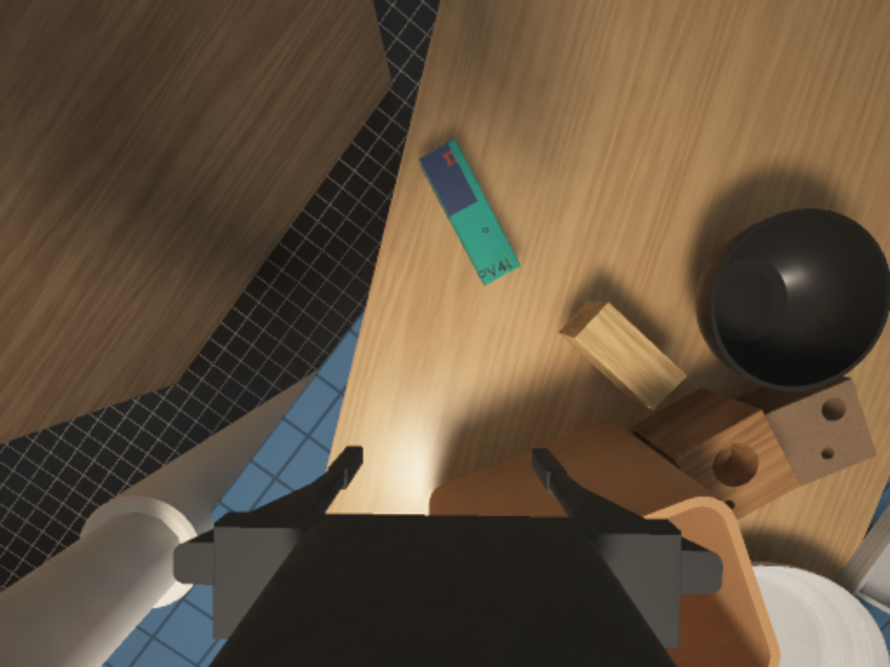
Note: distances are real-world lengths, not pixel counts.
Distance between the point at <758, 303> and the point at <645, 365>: 4.4 inches
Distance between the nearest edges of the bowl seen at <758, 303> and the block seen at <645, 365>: 0.9 inches
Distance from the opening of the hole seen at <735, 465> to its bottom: 0.9 inches
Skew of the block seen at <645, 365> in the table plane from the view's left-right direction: 42°
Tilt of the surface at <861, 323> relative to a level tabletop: 78°
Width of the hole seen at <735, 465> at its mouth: 1.1 inches
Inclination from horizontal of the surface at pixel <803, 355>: 62°
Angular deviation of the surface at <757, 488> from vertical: 89°
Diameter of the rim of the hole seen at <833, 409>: 0.7 inches
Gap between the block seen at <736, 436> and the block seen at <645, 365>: 0.9 inches
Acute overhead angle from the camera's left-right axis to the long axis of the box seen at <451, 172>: 61°
